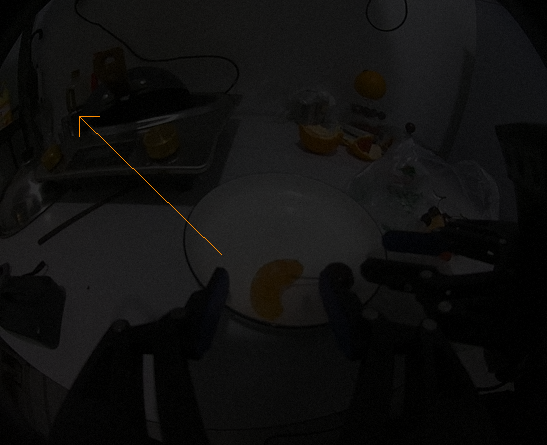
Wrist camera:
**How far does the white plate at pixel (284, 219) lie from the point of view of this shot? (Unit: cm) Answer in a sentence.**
From where the picture was taken, the white plate at pixel (284, 219) is about 23.0 cm away.

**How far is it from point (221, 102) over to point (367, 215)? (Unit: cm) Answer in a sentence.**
Between point (221, 102) and point (367, 215), the distance is 32.0 cm.

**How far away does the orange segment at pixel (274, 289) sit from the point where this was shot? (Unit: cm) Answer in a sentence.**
The range from the camera to the orange segment at pixel (274, 289) is 14.7 cm.

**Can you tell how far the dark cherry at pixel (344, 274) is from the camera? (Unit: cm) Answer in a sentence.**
From the lens, the dark cherry at pixel (344, 274) is about 15.7 cm away.

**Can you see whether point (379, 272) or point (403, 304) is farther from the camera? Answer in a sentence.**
Between point (379, 272) and point (403, 304), the greater distance from the camera belongs to point (403, 304).

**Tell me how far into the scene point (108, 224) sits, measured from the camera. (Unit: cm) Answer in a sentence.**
The estimated depth of point (108, 224) from the camera is 20.2 cm.

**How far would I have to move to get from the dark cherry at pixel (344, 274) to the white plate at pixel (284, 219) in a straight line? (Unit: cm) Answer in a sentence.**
The dark cherry at pixel (344, 274) and the white plate at pixel (284, 219) are 9.6 cm apart.

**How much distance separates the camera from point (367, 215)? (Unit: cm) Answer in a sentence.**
Point (367, 215) lies at roughly 20.7 cm from the camera.

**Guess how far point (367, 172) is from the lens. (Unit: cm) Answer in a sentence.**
From the viewpoint of this photo, point (367, 172) is 25.4 cm away.

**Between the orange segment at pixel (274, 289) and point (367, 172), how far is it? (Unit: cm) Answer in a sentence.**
The actual distance between point (367, 172) and the orange segment at pixel (274, 289) is close to 20.1 cm.

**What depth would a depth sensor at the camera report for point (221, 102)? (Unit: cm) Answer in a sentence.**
The distance between the camera and point (221, 102) comes out to 33.7 cm.

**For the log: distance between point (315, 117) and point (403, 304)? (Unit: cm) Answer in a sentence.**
Measured point to point, point (315, 117) and point (403, 304) are 53.0 cm apart.

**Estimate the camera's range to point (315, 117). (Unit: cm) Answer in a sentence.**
The camera is separated from point (315, 117) by 53.6 cm.

